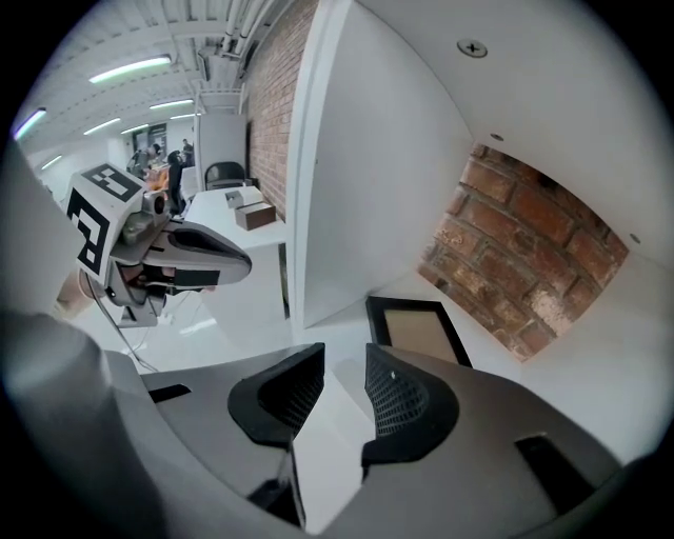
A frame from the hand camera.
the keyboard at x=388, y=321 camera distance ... Not found.
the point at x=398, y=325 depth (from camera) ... 17.2 centimeters.
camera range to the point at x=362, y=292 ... 18.8 centimeters.
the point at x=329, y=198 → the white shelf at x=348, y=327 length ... 12.9 centimeters.
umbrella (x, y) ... Not found.
